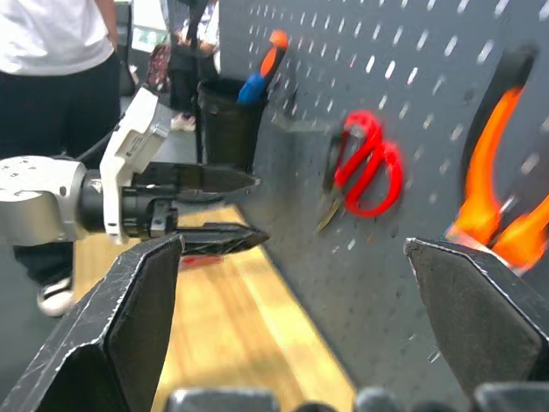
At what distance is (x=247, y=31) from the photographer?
494 millimetres

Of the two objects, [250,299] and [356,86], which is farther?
[250,299]

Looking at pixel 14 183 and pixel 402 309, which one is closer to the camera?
pixel 14 183

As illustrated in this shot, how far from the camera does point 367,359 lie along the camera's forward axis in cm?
36.4

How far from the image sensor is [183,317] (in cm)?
45.4

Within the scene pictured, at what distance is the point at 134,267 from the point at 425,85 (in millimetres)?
243

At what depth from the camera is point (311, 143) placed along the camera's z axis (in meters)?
0.40

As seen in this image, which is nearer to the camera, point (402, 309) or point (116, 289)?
point (116, 289)

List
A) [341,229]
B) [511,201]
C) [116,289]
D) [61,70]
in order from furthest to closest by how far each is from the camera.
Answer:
[61,70] → [341,229] → [511,201] → [116,289]

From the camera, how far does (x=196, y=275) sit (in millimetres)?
526

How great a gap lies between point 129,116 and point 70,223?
0.343 feet

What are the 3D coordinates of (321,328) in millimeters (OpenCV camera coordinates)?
(60, 157, 443)

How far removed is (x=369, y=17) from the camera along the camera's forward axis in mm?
284

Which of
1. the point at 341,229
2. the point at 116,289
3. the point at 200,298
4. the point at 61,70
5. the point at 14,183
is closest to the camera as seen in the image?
the point at 116,289

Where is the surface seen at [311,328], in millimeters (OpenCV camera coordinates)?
(49, 162, 456)

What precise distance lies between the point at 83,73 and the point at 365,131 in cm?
91.7

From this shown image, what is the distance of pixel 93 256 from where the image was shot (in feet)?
1.78

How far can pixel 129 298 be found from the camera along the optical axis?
0.219 ft

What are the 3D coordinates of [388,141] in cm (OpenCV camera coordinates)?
(9.5, -5.4, 28.9)

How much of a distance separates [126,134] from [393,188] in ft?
0.69

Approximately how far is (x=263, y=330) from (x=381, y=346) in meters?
0.16

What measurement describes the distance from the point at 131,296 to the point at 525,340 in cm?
7.3

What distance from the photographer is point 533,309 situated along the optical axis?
0.06 meters
